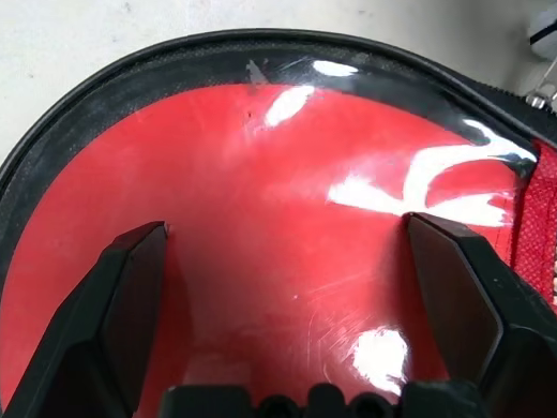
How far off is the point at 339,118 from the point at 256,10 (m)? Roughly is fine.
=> 0.05 m
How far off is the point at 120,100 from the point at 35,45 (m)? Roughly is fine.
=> 0.04 m
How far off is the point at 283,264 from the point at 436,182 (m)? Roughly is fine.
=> 0.05 m
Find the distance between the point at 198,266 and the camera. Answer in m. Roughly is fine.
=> 0.12 m
